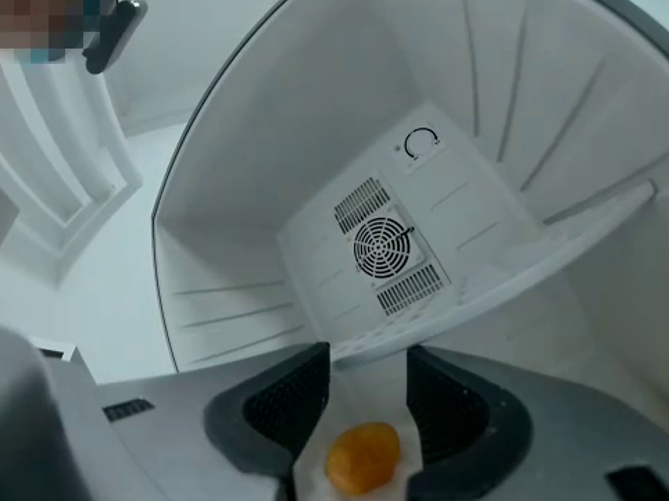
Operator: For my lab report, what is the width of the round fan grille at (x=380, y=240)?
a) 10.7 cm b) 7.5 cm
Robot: b) 7.5 cm
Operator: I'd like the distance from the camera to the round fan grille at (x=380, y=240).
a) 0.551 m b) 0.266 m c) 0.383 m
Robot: b) 0.266 m
